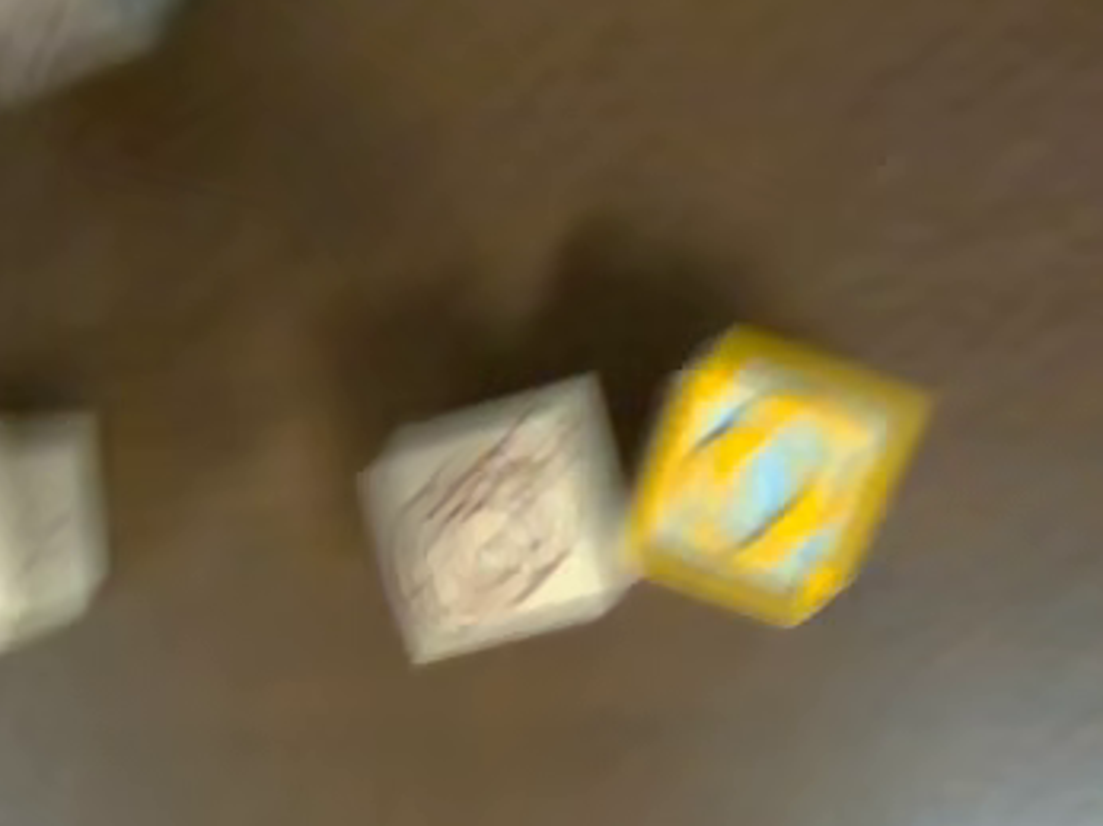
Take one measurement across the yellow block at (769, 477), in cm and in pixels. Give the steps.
Real span ≈ 3.3 cm
Opposite edges: (658, 435), (879, 520)
Span in pixels = √((879 - 658)² + (520 - 435)²) = 237 px
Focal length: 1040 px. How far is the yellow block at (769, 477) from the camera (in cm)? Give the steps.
Depth = focal length × real span / span in pixels = 1040 × 3.3 / 237 = 14.5 cm
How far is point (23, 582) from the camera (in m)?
0.16
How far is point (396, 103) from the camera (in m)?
0.17
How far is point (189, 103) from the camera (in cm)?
17.8
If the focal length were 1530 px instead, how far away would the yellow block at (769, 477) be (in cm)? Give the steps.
Depth = focal length × real span / span in pixels = 1530 × 3.3 / 237 = 21.3 cm
